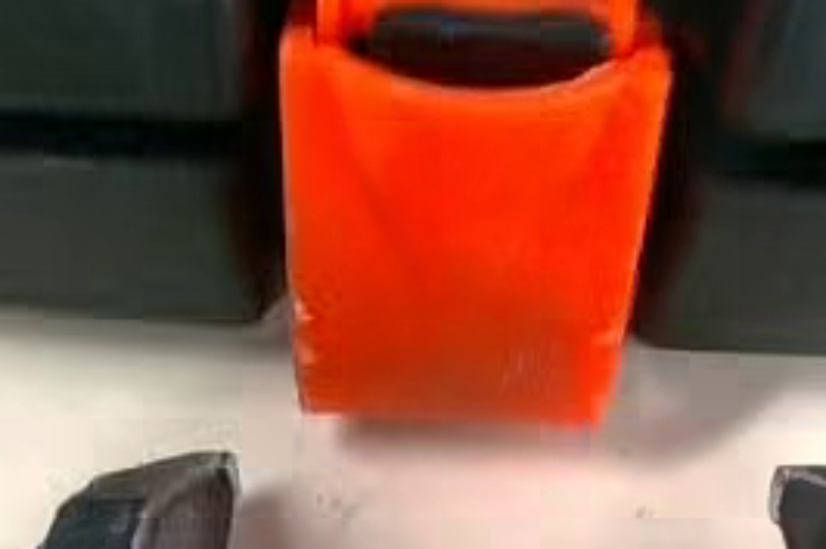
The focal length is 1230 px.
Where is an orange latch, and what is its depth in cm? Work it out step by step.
Position in the image: (470, 224)
Edges: (283, 181), (651, 209)
Apparent size = sqrt((651 - 283)^2 + (209 - 181)^2) = 369 px
Physical size: about 2.6 cm
Distance from the camera = focal length * physical size / apparent size = 1230 * 2.6 / 369 = 8.7 cm
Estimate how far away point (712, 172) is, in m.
0.088
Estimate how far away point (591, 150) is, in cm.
8.2
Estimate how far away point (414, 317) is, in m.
0.096
